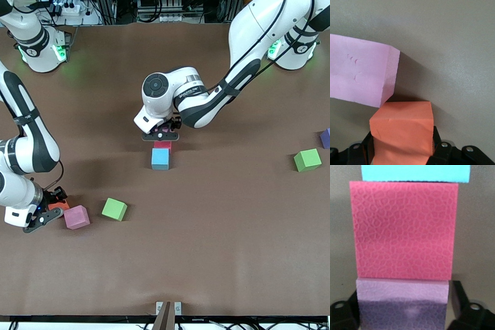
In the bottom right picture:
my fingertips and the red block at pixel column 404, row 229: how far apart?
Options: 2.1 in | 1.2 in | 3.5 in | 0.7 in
3.5 in
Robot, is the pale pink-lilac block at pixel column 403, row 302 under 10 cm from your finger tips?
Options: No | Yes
Yes
